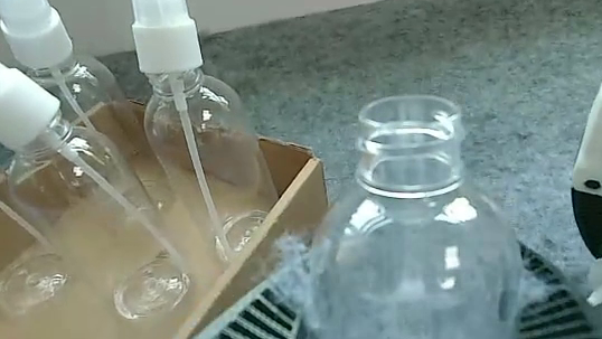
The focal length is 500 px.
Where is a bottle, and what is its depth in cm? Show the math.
Position in the image: (199, 133)
Opposite edges: (144, 120), (225, 84)
Size in pixels = √((225 - 144)² + (120 - 84)²) = 89 px
Physical size ≈ 3.5 cm
Depth = focal length · physical size / size in pixels = 500 · 3.5 / 89 = 19.7 cm
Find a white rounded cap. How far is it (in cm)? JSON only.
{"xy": [28, 109], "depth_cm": 16.2}
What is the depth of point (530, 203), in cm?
26.3
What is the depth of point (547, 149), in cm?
28.9
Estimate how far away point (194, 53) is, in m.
0.19
